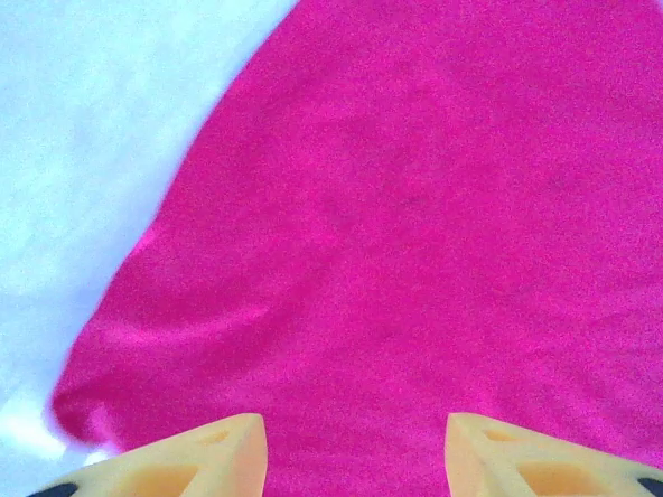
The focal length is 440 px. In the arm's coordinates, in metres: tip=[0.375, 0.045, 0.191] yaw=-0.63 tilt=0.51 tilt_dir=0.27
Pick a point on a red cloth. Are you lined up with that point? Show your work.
Red cloth: pixel (426, 246)
Spot straight below the gripper: (256, 314)
Gap right in the picture: about 0.108 m
Gap up in the picture: about 0.039 m
Picture right, in the arm's axes = (cos(yaw), sin(yaw)) = (cos(-0.63), sin(-0.63)) = (0.808, -0.589)
Picture up, in the arm's axes = (-sin(yaw), cos(yaw)) = (0.589, 0.808)
Move = gap right * picture right + gap up * picture up = 0.108 * (0.808, -0.589) + 0.039 * (0.589, 0.808) = (0.110, -0.032) m
Target = tip + move = (0.375, 0.045) + (0.110, -0.032) = (0.485, 0.013) m
Distance to move = sqrt(0.110^2 + (-0.032)^2) = 0.115 m
Lined up (within 0.02 m)? 0.115 >= 0.02, so no
